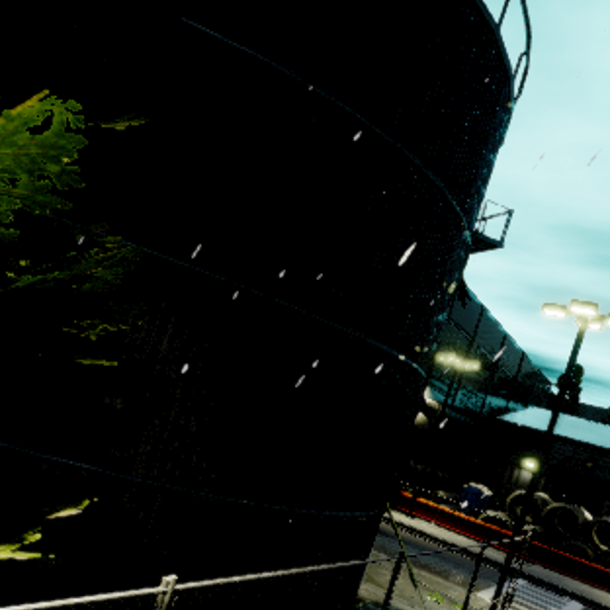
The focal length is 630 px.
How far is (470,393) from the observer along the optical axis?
50.3 meters

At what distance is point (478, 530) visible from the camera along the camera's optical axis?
1444 inches

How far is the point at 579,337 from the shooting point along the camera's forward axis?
20981 millimetres

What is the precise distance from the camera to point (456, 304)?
4319 centimetres

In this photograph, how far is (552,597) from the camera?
2823 cm

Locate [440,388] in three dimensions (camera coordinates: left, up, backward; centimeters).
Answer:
(-881, -597, -4419)

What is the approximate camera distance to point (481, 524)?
3664 cm

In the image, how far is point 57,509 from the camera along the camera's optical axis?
4.48m

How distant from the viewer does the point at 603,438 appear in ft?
154

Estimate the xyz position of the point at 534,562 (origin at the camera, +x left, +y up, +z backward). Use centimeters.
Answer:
(-1211, -1415, -3500)

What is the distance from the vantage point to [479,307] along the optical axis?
156ft
